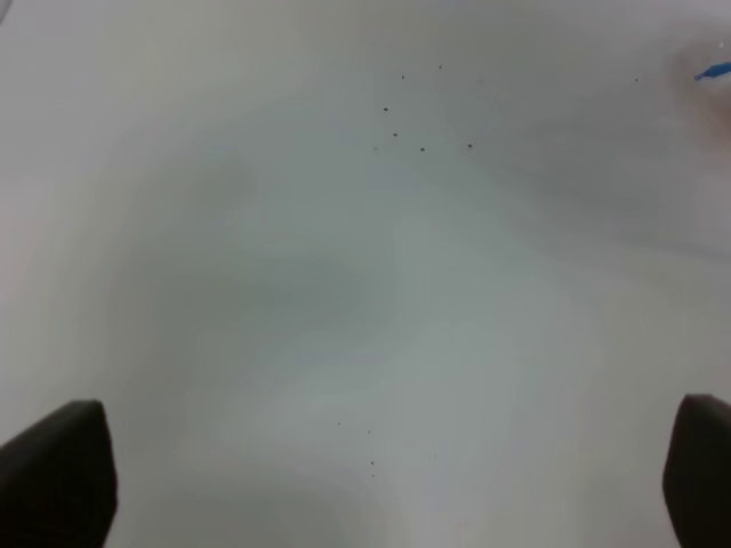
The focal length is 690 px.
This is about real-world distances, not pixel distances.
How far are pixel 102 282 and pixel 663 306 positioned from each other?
340 mm

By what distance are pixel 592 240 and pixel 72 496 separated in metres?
0.392

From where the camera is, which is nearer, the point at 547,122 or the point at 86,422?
the point at 86,422

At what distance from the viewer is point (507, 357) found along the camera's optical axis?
400mm

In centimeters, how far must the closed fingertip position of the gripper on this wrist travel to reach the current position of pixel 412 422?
25.9

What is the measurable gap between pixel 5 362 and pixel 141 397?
8.4cm

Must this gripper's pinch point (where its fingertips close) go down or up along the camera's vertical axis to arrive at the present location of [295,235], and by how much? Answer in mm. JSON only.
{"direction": "up", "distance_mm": 57}

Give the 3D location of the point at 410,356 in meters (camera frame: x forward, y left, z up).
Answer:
(0.402, -0.022, -0.046)

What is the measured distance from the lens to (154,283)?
0.427 metres

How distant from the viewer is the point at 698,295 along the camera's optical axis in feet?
1.391

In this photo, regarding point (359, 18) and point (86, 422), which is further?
point (359, 18)

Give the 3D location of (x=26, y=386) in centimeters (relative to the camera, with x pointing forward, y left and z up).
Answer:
(39.2, 19.3, -6.1)

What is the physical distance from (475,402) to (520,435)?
0.096ft

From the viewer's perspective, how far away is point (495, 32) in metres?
0.535

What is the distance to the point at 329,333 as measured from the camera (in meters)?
0.411

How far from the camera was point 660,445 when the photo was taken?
14.45 inches

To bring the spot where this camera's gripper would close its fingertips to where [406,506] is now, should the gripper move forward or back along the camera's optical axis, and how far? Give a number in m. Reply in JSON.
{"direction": "forward", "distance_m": 0.227}

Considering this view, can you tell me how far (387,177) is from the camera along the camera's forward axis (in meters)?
0.468

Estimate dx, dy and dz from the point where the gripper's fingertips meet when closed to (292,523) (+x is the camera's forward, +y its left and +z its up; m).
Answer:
(0.223, 0.043, -0.092)

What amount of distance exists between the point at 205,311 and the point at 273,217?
3.02 inches

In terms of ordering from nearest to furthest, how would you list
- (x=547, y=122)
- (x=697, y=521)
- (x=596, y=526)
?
(x=697, y=521) < (x=596, y=526) < (x=547, y=122)

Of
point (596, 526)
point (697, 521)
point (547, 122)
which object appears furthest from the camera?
point (547, 122)

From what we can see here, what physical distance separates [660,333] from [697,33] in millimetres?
271

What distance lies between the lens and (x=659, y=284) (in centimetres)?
42.9

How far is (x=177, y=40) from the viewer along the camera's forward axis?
524mm

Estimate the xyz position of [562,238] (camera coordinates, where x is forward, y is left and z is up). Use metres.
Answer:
(0.448, -0.123, 0.026)
